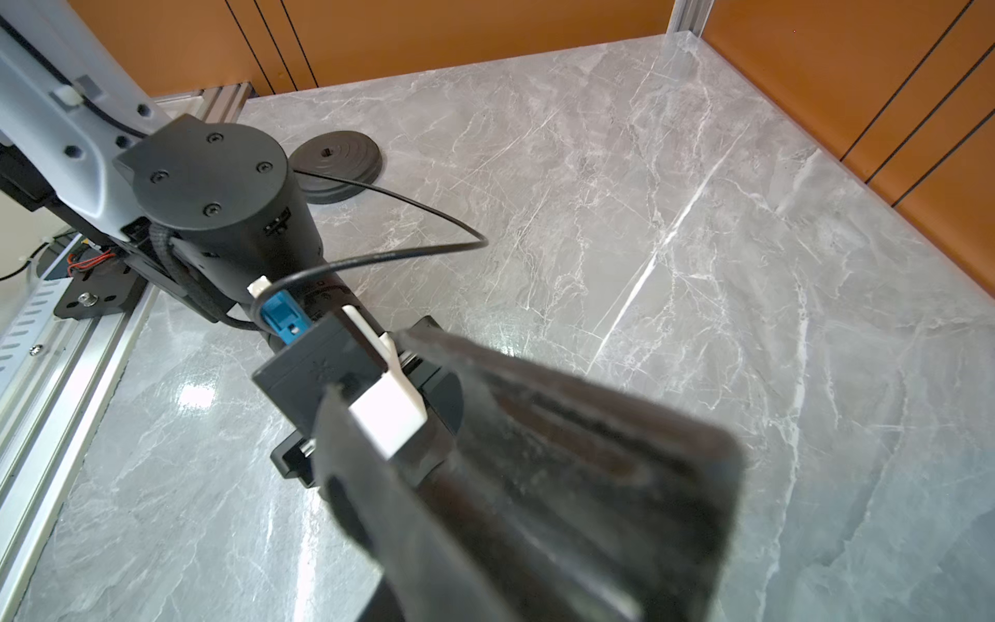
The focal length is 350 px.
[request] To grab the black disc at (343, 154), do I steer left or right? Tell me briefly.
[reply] For alignment with the black disc at (343, 154), the direction of travel is left.
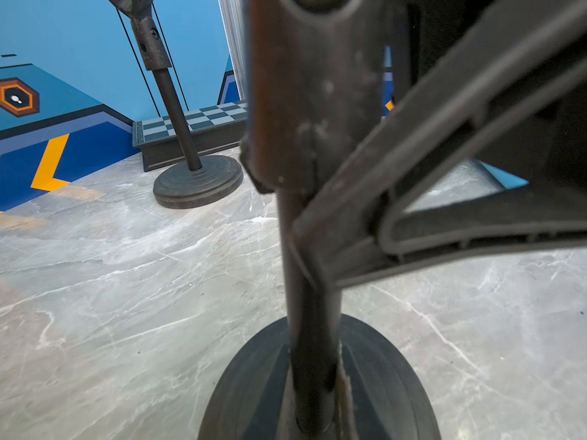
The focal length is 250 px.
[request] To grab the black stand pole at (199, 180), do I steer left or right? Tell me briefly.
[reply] For alignment with the black stand pole at (199, 180), the direction of travel is left.
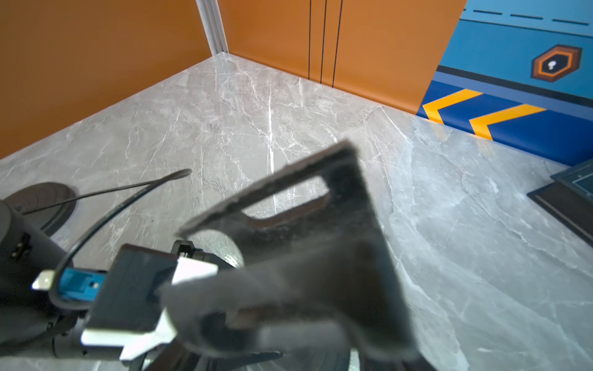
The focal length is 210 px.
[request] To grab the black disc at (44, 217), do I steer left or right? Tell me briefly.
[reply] For alignment with the black disc at (44, 217), the direction of travel is left.
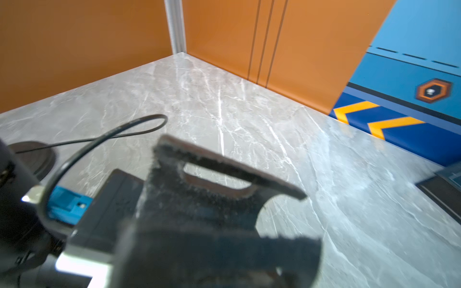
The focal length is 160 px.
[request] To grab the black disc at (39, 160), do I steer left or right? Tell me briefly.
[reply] For alignment with the black disc at (39, 160), the direction of travel is left.
